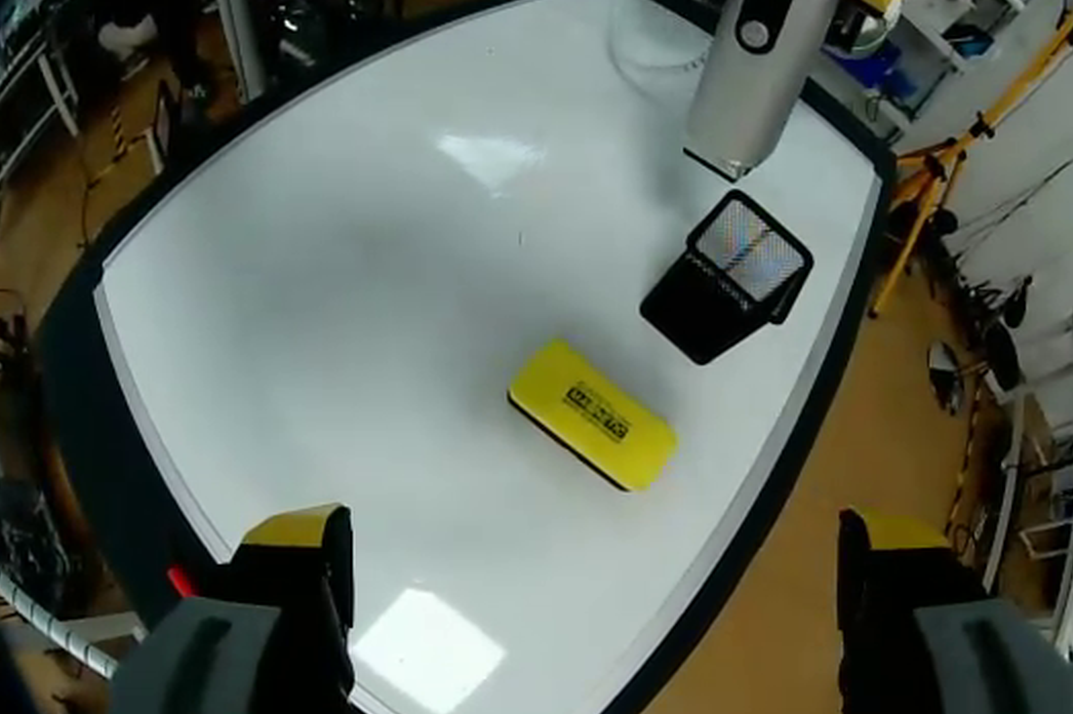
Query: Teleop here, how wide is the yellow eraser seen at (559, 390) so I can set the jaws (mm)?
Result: approx. 49mm
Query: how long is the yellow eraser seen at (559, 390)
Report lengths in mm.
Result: approx. 109mm
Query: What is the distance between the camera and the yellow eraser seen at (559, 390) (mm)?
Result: approx. 270mm
